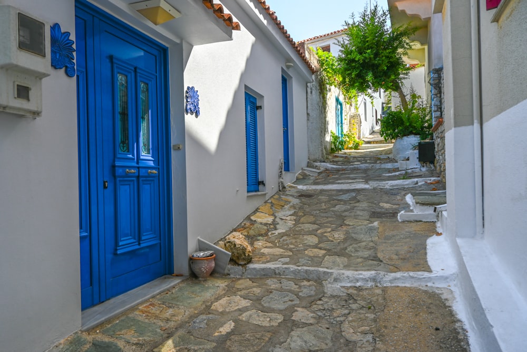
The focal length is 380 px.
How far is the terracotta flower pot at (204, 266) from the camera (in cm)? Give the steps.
Edges: (190, 265), (215, 265)
True size ~ 25.8 cm
Apparent size = 215 - 190 = 25 px
Depth = focal length * true size / apparent size = 380 * 25.8 / 25 = 392.2 cm
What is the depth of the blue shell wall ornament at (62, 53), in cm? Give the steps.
Edges: (55, 23), (73, 77)
True size ~ 38.3 cm
Apparent size = sqrt((73 - 55)**2 + (77 - 23)**2) = 57 px
Depth = focal length * true size / apparent size = 380 * 38.3 / 57 = 255.3 cm
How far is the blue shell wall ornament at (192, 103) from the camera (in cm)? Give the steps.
Edges: (192, 86), (192, 115)
True size ~ 31.7 cm
Apparent size = 115 - 86 = 29 px
Depth = focal length * true size / apparent size = 380 * 31.7 / 29 = 415.4 cm
